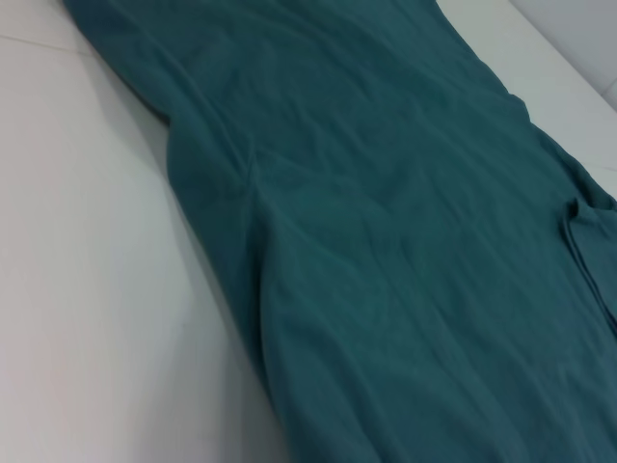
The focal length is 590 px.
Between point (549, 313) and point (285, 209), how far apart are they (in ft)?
0.637

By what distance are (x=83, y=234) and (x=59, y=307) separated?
0.126 ft

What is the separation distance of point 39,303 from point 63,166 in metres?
0.076

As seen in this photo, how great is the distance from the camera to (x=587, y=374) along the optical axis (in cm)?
36.0

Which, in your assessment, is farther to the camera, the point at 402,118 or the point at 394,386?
the point at 402,118

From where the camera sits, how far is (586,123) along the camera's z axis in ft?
2.531

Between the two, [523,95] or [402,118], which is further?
[523,95]

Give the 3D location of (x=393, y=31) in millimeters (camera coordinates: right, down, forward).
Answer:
(94, -210, 607)

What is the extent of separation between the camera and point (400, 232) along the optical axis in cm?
36.3

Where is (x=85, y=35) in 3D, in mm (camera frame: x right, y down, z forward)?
(-124, -115, 340)

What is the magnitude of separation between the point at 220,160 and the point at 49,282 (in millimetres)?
112

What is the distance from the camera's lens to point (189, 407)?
0.219m

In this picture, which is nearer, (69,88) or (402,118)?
(69,88)

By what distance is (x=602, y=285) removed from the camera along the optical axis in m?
0.451

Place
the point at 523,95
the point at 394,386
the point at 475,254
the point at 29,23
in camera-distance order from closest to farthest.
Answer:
the point at 394,386 → the point at 29,23 → the point at 475,254 → the point at 523,95

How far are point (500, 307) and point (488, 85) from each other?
1.167 ft

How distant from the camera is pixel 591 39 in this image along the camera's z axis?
954 mm

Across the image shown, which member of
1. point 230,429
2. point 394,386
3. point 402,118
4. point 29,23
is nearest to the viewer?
point 230,429

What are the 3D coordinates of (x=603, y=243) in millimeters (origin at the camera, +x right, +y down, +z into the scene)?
(253, 7, 496)

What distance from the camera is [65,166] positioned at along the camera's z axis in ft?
0.877

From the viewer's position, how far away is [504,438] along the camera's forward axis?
0.915 feet

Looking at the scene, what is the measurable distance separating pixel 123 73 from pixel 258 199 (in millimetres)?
109

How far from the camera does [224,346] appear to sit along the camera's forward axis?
9.63 inches
